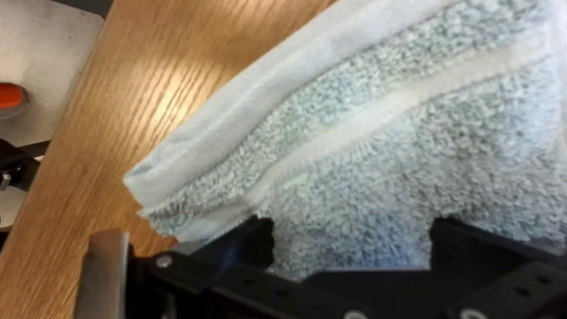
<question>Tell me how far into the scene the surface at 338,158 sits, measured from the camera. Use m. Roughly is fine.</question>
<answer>~0.12 metres.</answer>
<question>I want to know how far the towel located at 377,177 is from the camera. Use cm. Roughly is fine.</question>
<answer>~12 centimetres.</answer>
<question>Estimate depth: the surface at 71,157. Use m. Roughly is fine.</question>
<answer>~0.14 metres.</answer>
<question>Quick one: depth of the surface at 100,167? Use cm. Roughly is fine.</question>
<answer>~14 centimetres.</answer>
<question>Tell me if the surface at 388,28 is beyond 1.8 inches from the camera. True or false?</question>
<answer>True.</answer>
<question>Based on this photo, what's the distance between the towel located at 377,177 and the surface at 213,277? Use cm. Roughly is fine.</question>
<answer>~7 centimetres.</answer>
